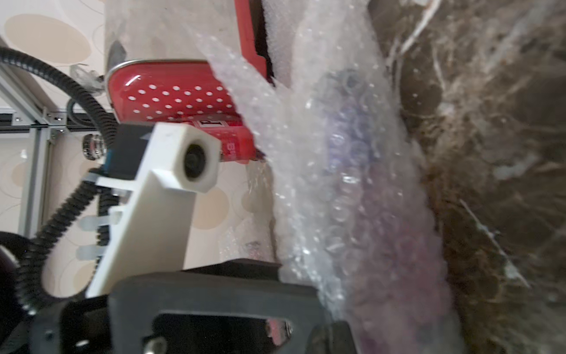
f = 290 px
Q1. For the log: distance between the spot at (148, 11) and the spot at (332, 352) (inches)?
A1. about 15.7 inches

Q2. For the log: distance between the spot at (10, 338) and the spot at (240, 292) (inches)?
A2. about 4.9 inches

Q3. For the log: distance between the spot at (243, 23) and the spot at (522, 21) (inches)?
A3. about 13.9 inches

Q4. If I'm looking through this camera, how far away is the spot at (148, 11) (inches)?
A4. about 14.4 inches

Q5. Which one is less deep in the scene, the spot at (243, 23) or the spot at (522, 21)?
A5. the spot at (522, 21)

Q6. Range to the spot at (10, 338) (inches)?
A6. about 6.3 inches

Q7. From the viewpoint of this shot, is the spot at (474, 76) under 8 inches away? Yes or no?
A7. yes

Q8. Estimate depth: the spot at (332, 352). (Unit: inches)
A8. about 3.1 inches

